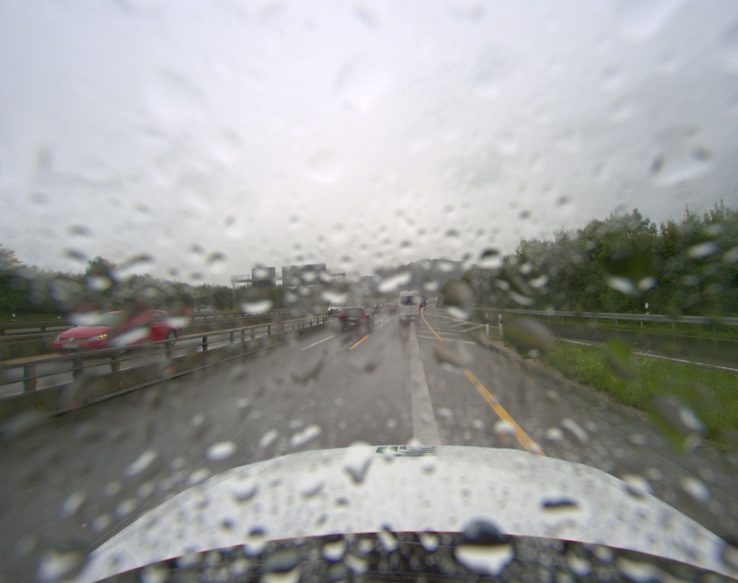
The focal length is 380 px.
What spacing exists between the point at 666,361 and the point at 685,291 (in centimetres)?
1527

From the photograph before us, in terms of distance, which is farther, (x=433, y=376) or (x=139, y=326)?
(x=139, y=326)

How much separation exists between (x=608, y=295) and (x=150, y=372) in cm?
2796

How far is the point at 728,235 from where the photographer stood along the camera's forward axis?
1725cm

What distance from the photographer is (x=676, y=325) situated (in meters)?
18.9

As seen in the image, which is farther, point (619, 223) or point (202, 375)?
point (619, 223)

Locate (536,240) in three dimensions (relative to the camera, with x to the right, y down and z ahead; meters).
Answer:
(18.78, -5.56, 40.60)

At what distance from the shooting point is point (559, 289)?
3365 centimetres

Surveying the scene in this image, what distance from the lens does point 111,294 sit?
50610mm

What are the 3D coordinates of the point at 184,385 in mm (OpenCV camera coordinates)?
(-3974, 2029, 8600)

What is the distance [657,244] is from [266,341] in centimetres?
2348

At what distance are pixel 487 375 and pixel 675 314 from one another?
19.0 meters

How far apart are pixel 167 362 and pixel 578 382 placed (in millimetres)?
8524

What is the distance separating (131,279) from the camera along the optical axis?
5761 cm

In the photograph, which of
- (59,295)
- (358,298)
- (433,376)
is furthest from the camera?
(59,295)

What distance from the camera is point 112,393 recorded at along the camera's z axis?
698 cm

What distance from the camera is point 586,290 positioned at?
2633 centimetres

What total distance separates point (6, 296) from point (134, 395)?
4357 centimetres

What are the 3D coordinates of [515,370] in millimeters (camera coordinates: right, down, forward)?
(3300, 1739, 8077)

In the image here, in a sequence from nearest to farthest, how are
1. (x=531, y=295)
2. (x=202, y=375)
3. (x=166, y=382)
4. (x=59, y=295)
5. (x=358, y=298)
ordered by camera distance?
(x=166, y=382) < (x=202, y=375) < (x=358, y=298) < (x=531, y=295) < (x=59, y=295)

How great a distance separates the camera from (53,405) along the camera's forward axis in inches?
231

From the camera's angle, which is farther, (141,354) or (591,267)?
(591,267)

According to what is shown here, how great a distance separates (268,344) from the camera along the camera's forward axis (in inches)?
551
